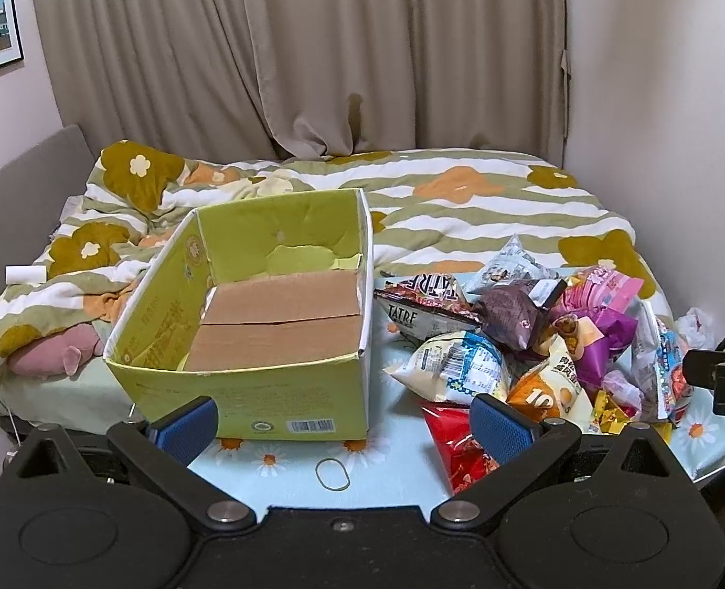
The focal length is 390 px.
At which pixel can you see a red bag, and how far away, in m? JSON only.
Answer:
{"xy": [455, 443], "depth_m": 0.286}

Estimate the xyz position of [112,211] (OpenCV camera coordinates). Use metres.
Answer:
(-0.814, -0.280, 1.074)

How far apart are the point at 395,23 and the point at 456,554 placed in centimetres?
151.1

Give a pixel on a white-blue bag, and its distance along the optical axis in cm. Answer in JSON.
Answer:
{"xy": [455, 365], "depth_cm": 36.4}

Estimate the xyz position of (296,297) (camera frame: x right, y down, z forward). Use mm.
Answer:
(-89, 3, 520)

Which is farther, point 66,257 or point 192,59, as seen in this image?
point 192,59

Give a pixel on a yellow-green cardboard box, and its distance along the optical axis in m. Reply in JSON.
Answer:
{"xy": [266, 307], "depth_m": 0.512}

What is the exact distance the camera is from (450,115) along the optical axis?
4.644ft

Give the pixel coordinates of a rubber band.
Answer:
(332, 473)

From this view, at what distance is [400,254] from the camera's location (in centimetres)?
89.1

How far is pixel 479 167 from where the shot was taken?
1195 mm

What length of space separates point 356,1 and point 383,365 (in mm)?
1265

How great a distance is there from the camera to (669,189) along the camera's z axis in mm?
827

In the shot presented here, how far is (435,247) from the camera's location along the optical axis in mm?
922

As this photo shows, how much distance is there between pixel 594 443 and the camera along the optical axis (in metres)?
0.086

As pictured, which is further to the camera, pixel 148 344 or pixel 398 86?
pixel 398 86

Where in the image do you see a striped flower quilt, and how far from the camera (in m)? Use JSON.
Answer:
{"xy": [455, 207], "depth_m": 1.036}

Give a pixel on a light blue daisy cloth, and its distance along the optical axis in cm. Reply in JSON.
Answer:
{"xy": [386, 475], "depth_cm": 33.3}

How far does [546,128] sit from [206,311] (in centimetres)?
149.2

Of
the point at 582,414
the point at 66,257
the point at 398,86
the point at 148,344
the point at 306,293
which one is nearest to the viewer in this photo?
the point at 582,414

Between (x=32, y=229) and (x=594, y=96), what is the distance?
1999 mm

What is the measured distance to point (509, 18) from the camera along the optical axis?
111.9cm

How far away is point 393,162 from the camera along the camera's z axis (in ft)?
4.031
